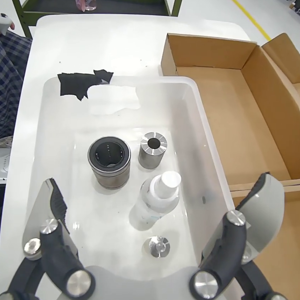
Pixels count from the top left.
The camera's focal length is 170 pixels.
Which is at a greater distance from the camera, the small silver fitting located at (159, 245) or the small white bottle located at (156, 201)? The small silver fitting.
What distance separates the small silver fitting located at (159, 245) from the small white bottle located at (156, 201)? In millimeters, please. 76 mm.
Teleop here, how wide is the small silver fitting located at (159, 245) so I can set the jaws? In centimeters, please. 2.5 cm.
